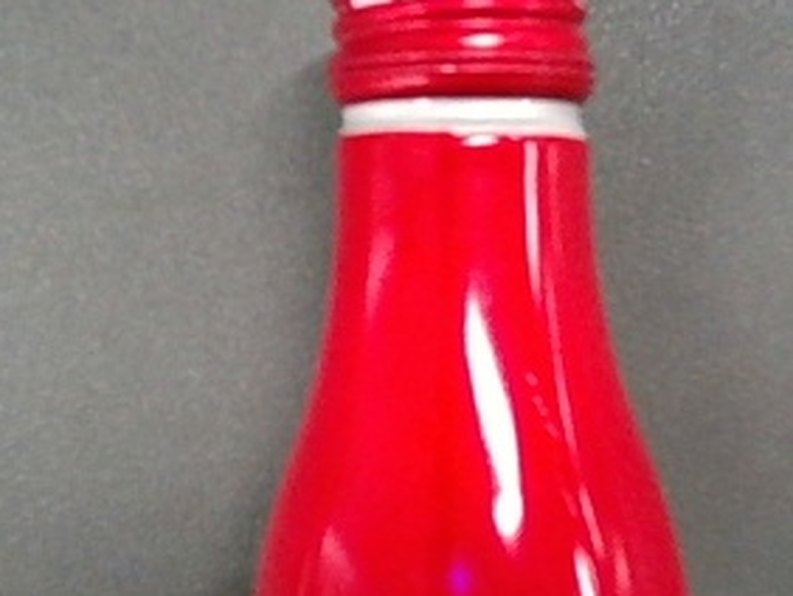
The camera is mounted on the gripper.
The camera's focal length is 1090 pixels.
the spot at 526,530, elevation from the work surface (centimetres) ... 3.5
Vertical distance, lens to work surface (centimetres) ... 14.4
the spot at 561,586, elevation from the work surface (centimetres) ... 3.6
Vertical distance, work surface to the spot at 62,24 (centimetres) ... 0.0
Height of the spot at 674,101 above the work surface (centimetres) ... 0.0
